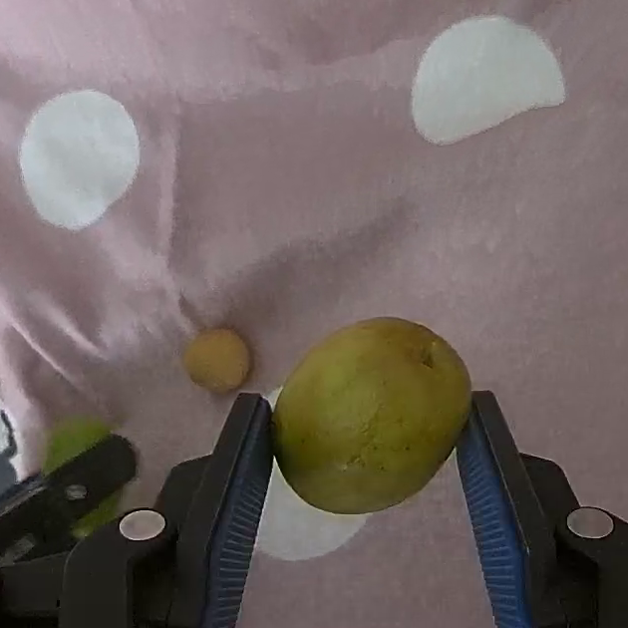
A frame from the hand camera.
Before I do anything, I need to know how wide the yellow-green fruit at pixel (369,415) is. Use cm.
Around 3.1 centimetres across.

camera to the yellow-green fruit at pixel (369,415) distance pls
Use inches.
4.0 inches.

